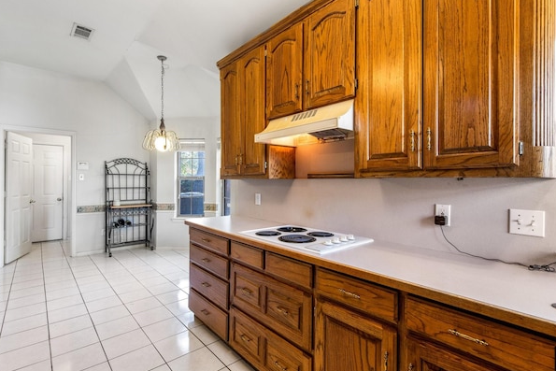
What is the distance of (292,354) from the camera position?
1604 mm

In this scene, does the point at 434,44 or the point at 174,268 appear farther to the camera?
the point at 174,268

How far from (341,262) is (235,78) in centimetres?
197

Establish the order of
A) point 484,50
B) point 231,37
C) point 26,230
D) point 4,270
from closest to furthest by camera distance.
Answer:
point 484,50, point 231,37, point 4,270, point 26,230

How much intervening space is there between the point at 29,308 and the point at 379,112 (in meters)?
3.75

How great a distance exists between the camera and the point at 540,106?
1.11 meters

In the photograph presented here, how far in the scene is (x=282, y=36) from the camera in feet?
6.84

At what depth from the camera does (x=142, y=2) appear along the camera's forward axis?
254cm

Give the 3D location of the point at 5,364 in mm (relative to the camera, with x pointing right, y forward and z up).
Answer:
(-1961, 1958, -1287)

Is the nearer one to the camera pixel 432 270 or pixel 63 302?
pixel 432 270

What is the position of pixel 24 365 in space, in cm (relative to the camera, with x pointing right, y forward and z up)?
(-181, 195, -129)

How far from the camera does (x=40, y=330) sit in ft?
7.92

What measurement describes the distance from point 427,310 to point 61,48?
485 centimetres

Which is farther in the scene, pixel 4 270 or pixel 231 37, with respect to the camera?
pixel 4 270

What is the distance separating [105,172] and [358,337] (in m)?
5.18

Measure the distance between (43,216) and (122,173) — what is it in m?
2.24

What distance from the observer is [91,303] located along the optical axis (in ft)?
9.74

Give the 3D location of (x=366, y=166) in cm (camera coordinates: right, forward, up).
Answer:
(50, 159, 11)

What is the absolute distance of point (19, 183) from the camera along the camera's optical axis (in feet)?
14.8

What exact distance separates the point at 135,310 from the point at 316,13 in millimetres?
3122

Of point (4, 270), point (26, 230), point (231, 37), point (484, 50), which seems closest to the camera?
point (484, 50)

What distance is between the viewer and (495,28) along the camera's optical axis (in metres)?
1.15

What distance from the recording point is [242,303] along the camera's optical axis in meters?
1.97
